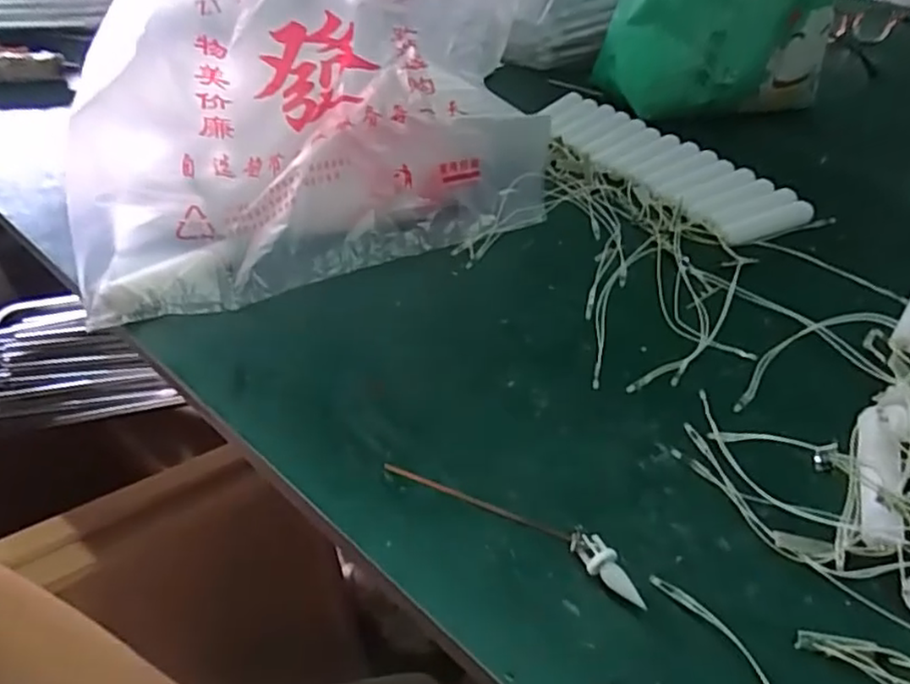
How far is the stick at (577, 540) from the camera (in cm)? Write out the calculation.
Endpoints: (384, 464), (647, 607)
Actual span ≈ 14.5 cm
Apparent span = √((647 - 384)² + (607 - 464)²) = 299 px
Focal length ≈ 660 px
Depth = focal length × actual span / apparent span = 660 × 14.5 / 299 = 32.0 cm
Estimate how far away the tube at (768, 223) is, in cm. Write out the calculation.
Endpoints: (724, 238), (813, 208)
Actual span ≈ 7.5 cm
Apparent span = √((813 - 724)² + (238 - 208)²) = 94 px
Depth = focal length × actual span / apparent span = 660 × 7.5 / 94 = 52.7 cm
